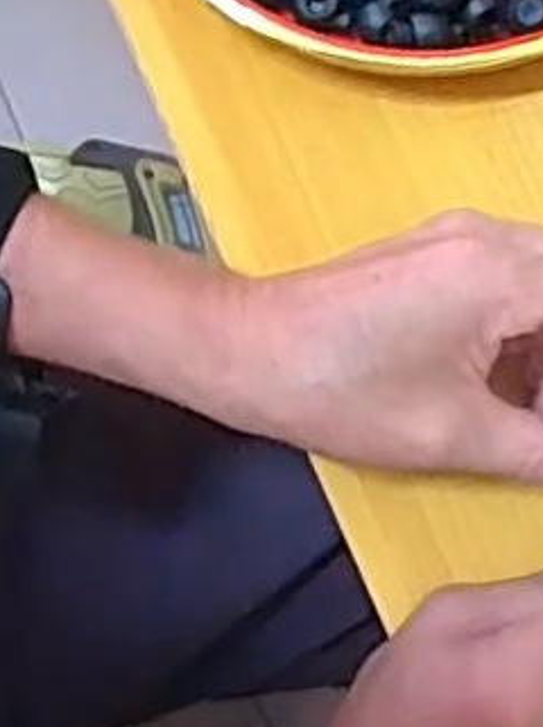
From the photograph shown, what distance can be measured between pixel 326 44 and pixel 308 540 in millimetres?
206

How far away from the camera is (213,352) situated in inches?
15.48

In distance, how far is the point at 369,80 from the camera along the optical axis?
459 mm

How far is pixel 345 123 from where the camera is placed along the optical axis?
46.3cm

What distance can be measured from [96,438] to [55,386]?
0.237ft

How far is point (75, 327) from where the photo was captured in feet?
1.301

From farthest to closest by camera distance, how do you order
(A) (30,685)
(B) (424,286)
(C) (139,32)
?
1. (A) (30,685)
2. (C) (139,32)
3. (B) (424,286)

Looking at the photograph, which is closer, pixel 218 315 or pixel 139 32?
pixel 218 315

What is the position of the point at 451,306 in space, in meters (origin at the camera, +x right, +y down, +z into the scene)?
(0.050, -0.016, 0.370)

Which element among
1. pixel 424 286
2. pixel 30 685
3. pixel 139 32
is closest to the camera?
pixel 424 286

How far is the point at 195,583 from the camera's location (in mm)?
533

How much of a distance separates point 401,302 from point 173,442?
0.587 ft

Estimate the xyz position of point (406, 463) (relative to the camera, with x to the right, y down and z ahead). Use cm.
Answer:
(4.0, 2.9, 39.3)

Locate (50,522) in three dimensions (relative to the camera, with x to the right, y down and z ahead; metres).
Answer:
(-0.084, 0.060, 0.516)

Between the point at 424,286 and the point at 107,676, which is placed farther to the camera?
the point at 107,676

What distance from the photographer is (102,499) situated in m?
0.521

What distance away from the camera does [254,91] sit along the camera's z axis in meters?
0.466

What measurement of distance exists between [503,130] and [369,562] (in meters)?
0.155

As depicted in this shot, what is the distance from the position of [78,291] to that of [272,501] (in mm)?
179

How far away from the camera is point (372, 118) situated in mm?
461

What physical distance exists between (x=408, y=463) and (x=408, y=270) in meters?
0.058

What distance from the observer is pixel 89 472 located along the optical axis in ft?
1.698
